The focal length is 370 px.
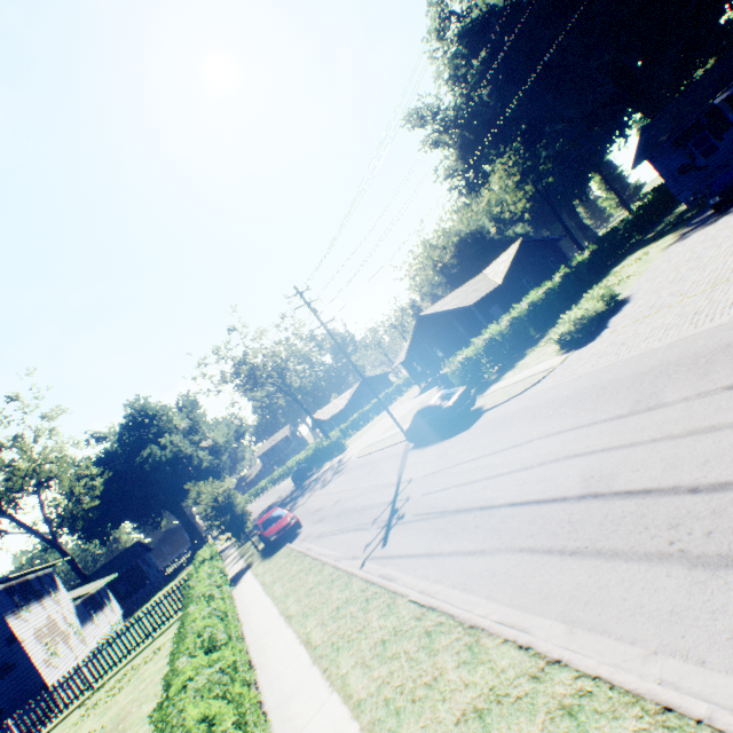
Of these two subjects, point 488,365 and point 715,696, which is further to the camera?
point 488,365

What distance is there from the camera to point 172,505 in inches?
2295

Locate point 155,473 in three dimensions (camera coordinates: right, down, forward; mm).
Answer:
(-33296, 16874, 57750)

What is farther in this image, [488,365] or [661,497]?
[488,365]

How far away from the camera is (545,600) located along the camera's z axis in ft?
16.7

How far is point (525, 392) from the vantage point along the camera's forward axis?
14711 mm

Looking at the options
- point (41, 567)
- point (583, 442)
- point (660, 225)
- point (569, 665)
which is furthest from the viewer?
point (660, 225)

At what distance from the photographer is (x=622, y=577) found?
4.62m

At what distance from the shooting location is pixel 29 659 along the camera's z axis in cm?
2155

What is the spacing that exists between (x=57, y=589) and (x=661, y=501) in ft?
134

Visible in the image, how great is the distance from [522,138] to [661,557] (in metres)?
46.5

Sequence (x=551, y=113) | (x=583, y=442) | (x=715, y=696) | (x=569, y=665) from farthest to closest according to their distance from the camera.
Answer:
1. (x=551, y=113)
2. (x=583, y=442)
3. (x=569, y=665)
4. (x=715, y=696)

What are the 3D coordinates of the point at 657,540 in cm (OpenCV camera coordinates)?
(378, 225, 475)

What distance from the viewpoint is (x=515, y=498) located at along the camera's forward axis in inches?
314

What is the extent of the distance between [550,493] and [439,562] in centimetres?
273

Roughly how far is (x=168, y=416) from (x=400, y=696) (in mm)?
71154

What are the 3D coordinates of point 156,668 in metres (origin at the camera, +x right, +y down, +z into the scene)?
(-8.61, 12.36, 15.02)

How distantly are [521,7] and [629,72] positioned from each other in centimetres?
1238

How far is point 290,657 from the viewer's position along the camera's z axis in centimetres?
820

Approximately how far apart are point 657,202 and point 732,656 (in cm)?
5063

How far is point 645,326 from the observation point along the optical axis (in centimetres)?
1198

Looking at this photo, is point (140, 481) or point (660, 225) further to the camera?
point (140, 481)

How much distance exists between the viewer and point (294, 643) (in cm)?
867
